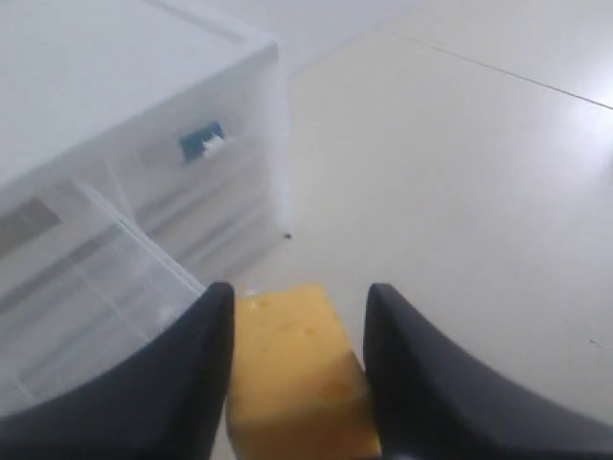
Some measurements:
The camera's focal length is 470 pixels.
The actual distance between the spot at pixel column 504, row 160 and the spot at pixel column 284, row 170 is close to 313 millimeters.
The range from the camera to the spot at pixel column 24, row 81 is 380 millimeters.
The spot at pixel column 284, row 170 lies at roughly 499 millimeters from the camera.
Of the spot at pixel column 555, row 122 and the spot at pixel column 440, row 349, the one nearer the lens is the spot at pixel column 440, row 349.
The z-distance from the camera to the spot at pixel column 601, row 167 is 606 millimeters.
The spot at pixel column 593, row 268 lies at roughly 498 millimeters from the camera.
